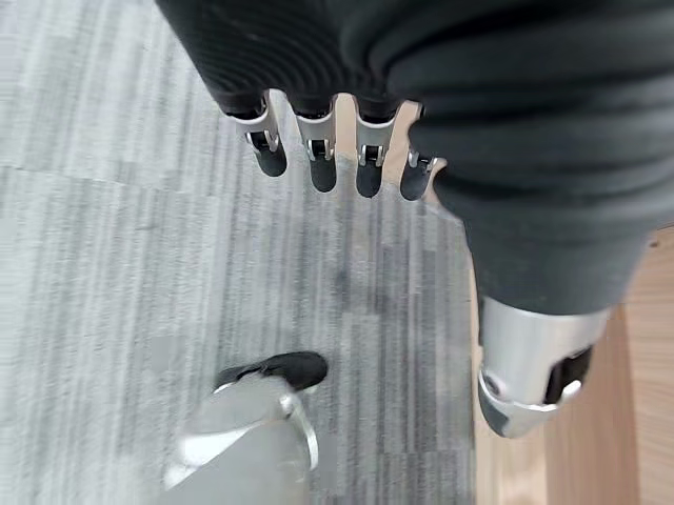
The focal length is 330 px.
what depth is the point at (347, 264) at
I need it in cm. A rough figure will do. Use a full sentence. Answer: From where the picture was taken, the point at (347, 264) is about 62 cm away.
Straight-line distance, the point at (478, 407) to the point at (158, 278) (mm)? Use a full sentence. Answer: The segment joining the point at (478, 407) and the point at (158, 278) has a length of 632 mm.
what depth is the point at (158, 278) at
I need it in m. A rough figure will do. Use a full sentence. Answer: The distance between the lens and the point at (158, 278) is 0.54 m.
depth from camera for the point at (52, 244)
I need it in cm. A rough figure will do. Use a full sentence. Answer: The z-distance from the camera to the point at (52, 244) is 50 cm.
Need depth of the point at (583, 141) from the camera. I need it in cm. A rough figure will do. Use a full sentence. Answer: From the viewpoint of this photo, the point at (583, 141) is 4 cm away.
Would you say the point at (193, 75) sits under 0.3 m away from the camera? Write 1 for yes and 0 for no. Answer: 0
